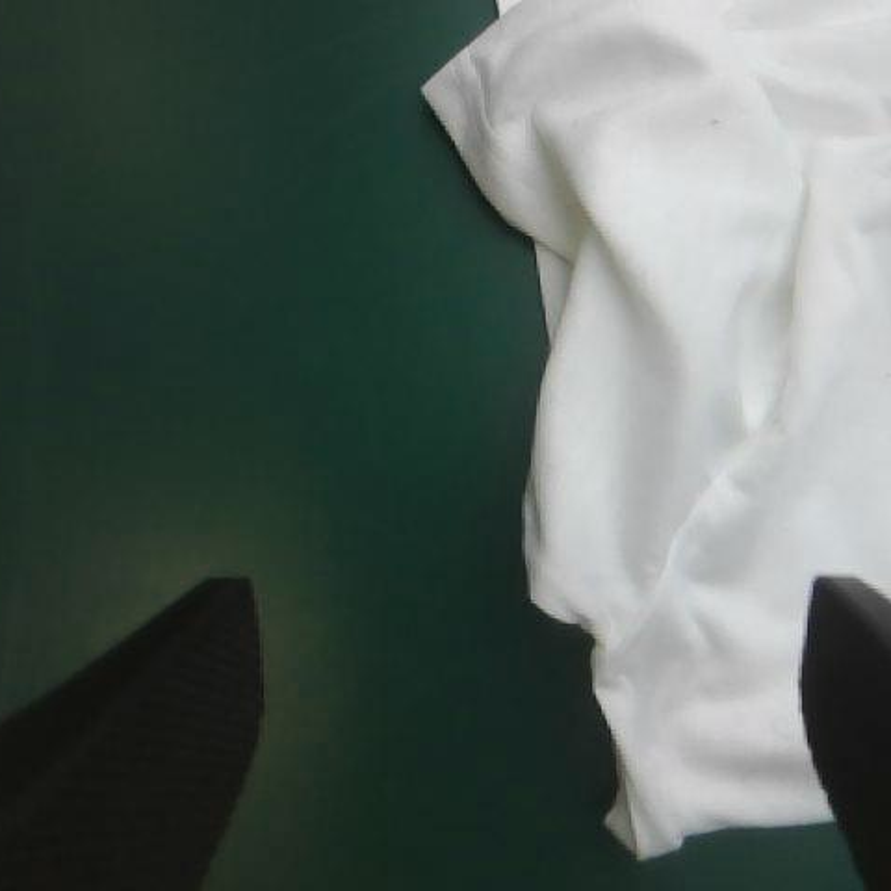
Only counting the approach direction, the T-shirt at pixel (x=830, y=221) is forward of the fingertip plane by 18.1 centimeters.
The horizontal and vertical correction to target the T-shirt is 9.2 centimeters right and 2.3 centimeters up.
